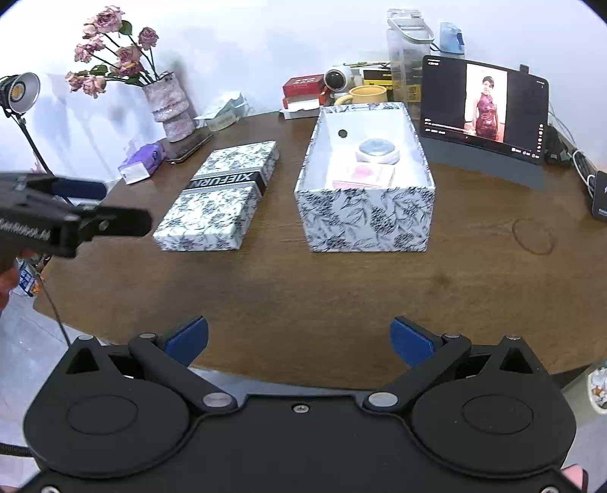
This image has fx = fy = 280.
Find the depth of the point at 327,186. Report lengths in centimeters. About 46.3 centimetres
What's the z-distance of the open box at 364,220 from the camera? Report lengths in centimeters. About 31.5 centimetres
How far do you reckon the pink card at 364,176 is from the round white dish at 377,150? Report lengths in centimeters. About 7.2 centimetres
Where along the depth axis is the lid at 220,193, counting from the camera? Report lengths in centimeters. About 46.5 centimetres
Give an estimate of the distance between the tablet at 483,108 and the open box at 364,220. Report lengths in centimeters. About 40.5 centimetres
